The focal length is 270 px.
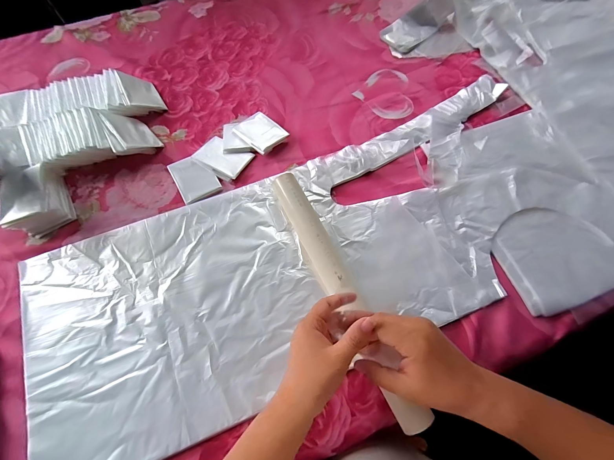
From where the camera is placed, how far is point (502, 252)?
0.396m

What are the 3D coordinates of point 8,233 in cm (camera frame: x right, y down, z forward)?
(-45.2, 0.5, 40.7)

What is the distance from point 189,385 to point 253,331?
9.8cm

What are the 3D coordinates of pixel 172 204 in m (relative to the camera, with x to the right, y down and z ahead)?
(-0.216, -0.041, 0.431)

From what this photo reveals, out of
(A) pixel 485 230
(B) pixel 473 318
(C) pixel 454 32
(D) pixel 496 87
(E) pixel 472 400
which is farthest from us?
(C) pixel 454 32

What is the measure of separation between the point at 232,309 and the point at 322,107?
0.394m

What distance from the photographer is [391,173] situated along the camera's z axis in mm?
459

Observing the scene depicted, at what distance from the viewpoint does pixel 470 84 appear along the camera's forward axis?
52.0 cm

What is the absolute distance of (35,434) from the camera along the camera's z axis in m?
0.310

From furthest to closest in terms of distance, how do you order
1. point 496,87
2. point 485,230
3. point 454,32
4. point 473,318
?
point 454,32
point 496,87
point 485,230
point 473,318

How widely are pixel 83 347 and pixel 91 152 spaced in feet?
0.943

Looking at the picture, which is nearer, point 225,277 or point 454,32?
point 225,277

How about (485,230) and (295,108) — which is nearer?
(485,230)

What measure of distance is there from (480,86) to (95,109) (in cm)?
68.6

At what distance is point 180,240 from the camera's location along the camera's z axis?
15.89 inches

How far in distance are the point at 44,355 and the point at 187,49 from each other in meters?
0.583

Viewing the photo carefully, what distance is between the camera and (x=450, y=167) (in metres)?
0.441

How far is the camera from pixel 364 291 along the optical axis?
379 mm

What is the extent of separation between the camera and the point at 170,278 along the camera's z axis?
0.382 m

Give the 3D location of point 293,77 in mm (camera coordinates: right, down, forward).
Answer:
(-27, -306, 537)

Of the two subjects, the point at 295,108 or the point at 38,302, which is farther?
the point at 295,108

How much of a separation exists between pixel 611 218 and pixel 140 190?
73.6cm

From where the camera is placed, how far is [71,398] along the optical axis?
326mm
